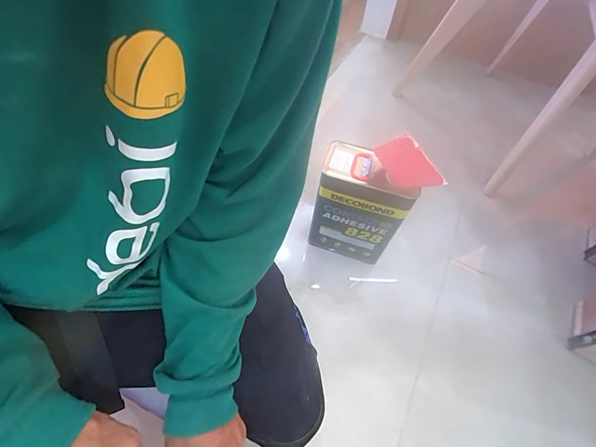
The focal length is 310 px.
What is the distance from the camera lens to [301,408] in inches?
16.84

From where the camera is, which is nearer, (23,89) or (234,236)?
(23,89)

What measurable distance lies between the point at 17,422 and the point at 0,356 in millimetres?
52

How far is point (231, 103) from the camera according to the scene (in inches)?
8.57

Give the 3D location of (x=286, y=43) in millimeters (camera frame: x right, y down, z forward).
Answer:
(-8, -115, 197)

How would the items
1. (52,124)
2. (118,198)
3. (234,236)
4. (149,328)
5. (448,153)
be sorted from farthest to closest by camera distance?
(448,153), (149,328), (234,236), (118,198), (52,124)

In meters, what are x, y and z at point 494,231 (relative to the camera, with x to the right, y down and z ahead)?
(0.520, 0.021, 0.822)

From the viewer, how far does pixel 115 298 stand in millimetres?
335

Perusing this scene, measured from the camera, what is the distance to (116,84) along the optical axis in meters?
0.176

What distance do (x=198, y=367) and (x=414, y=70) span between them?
105.8cm

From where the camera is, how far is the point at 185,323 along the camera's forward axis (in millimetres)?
325

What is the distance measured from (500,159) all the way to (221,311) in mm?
902

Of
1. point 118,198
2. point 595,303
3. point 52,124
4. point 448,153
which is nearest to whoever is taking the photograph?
point 52,124

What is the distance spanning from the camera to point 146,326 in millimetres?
355

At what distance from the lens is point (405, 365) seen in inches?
23.07

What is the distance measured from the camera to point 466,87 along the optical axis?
113.4 centimetres

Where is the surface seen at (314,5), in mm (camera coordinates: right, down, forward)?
(10, -132, 187)

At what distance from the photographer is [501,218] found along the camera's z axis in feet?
2.746

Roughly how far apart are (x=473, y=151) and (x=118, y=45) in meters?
1.067

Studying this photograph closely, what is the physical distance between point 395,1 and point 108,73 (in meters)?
1.295

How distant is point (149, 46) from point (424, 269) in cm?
71.1

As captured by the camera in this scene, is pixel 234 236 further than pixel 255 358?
No

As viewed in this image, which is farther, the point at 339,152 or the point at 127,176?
the point at 339,152
